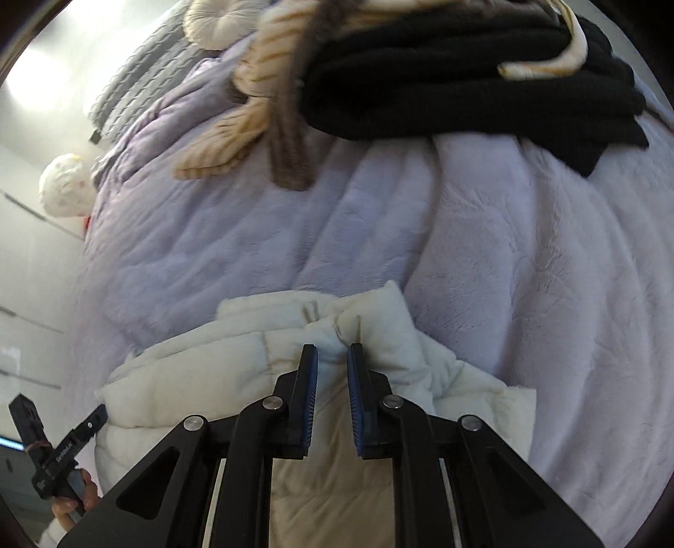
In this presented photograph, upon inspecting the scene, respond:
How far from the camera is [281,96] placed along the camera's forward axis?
153 mm

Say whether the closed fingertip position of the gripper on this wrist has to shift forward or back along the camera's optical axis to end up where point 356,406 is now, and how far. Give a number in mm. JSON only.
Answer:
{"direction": "back", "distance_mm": 50}

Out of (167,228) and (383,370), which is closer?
(383,370)

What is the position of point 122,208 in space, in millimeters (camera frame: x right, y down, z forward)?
(-664, -242, 589)

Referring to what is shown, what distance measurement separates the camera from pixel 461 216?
5.38 inches

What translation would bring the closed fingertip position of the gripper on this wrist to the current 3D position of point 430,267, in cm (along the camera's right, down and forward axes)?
(5.3, -4.7, 0.9)

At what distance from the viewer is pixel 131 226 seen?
1.505ft

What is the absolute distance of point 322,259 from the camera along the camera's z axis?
0.178m

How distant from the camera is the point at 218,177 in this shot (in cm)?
31.9

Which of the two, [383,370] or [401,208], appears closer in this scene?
[383,370]

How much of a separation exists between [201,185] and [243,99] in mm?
162

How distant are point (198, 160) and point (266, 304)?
246 mm

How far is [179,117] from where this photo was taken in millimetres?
465

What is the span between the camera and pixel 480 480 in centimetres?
4.2

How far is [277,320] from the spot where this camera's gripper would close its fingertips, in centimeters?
4.1

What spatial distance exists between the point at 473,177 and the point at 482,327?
3.72 inches

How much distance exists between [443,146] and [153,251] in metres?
0.411

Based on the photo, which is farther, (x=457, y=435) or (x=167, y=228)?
(x=167, y=228)

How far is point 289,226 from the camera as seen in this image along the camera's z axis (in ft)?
0.709

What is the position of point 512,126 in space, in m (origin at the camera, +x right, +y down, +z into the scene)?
(0.124, -0.110, 0.121)

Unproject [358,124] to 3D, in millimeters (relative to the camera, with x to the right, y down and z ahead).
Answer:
(19, -118, 164)

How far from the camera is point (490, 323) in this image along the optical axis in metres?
0.116

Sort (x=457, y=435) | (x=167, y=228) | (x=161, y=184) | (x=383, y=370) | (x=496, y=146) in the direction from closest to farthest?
(x=457, y=435) < (x=383, y=370) < (x=496, y=146) < (x=167, y=228) < (x=161, y=184)

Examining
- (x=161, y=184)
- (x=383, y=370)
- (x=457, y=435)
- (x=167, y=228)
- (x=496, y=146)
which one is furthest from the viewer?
(x=161, y=184)

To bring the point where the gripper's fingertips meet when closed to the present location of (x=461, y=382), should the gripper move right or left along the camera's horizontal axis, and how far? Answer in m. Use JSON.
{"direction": "right", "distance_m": 0.057}

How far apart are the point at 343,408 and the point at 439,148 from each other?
0.176 meters

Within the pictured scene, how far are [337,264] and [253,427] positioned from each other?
0.124 metres
